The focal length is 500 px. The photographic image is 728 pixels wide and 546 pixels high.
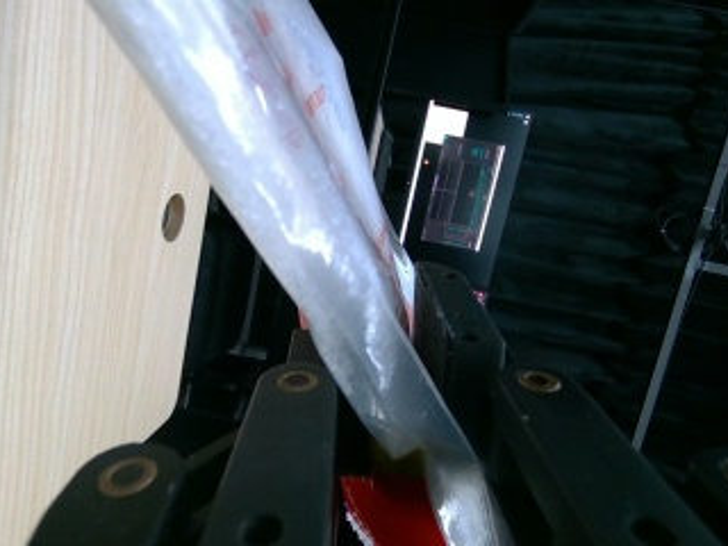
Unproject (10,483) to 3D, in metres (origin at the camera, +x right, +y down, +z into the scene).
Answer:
(-0.241, 0.143, 0.326)

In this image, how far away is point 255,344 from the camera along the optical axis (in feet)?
5.607

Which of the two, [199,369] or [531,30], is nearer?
[199,369]

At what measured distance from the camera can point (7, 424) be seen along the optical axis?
312mm

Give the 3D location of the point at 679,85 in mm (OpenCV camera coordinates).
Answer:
(1168, -698, 1863)

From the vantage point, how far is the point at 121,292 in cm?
42.0

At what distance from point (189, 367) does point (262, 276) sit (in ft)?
1.529

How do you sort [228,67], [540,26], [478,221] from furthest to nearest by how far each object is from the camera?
[540,26] > [478,221] > [228,67]

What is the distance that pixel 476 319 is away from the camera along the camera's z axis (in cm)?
8.1

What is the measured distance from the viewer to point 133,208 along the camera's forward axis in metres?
0.411

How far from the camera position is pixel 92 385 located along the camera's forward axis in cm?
40.2

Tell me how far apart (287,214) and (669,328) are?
229.9cm

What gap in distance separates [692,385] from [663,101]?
113.6 cm

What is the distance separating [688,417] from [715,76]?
133.9cm

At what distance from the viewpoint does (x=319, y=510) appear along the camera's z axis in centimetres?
5.0

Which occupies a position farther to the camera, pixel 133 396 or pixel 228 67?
pixel 133 396

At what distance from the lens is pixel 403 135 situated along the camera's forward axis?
5.641ft
